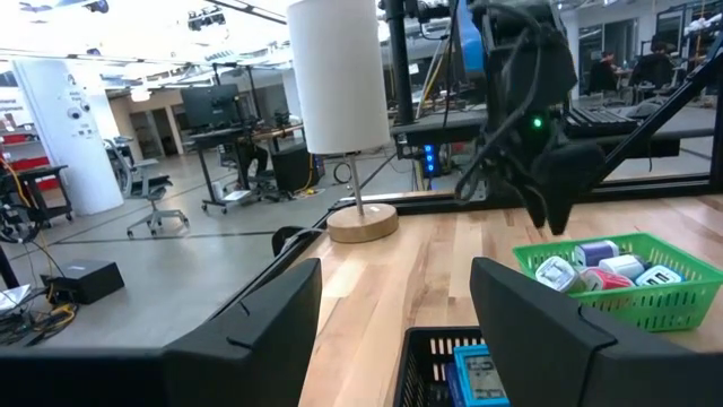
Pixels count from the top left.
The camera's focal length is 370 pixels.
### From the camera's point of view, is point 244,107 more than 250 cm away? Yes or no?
Yes.

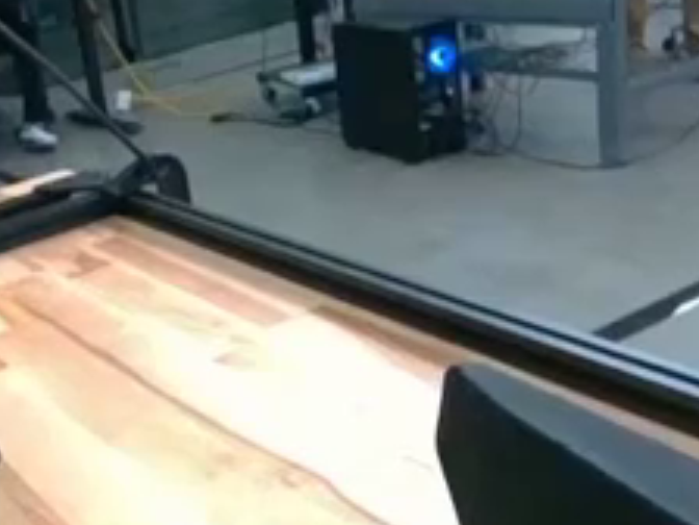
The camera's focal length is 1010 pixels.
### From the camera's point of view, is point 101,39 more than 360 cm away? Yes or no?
Yes.

